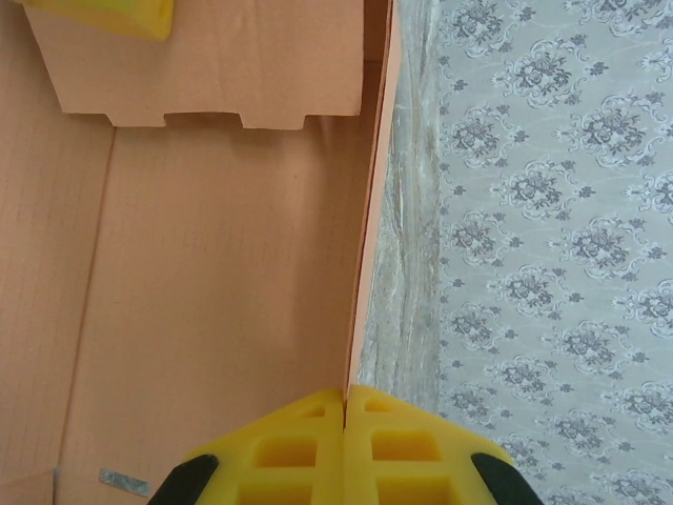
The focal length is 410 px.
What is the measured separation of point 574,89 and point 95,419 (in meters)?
0.459

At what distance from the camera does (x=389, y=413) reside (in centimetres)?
7.7

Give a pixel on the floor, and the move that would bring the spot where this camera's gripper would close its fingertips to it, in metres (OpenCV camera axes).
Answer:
(211, 296), offset (-0.042, -0.021, 0.041)

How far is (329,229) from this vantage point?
128mm

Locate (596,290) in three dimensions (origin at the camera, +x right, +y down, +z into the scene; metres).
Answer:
(0.278, 0.041, 0.437)

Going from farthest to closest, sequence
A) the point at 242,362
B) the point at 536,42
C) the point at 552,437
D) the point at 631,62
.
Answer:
the point at 552,437 > the point at 536,42 > the point at 631,62 > the point at 242,362

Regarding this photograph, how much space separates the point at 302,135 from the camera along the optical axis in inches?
5.14

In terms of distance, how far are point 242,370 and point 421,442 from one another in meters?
0.075

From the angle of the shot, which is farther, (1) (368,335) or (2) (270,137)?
(1) (368,335)

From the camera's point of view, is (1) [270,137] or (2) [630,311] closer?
(1) [270,137]

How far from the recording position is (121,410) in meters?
0.137

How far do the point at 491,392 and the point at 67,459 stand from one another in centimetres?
50.5

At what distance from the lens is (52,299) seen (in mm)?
131

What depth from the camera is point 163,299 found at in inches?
5.39

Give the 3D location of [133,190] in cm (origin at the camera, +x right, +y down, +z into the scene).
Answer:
(-7.1, -2.1, 14.1)

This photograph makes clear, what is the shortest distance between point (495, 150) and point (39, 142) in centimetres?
42.6

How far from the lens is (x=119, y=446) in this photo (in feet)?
0.449

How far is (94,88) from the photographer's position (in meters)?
0.117

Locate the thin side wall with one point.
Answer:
(367, 210)
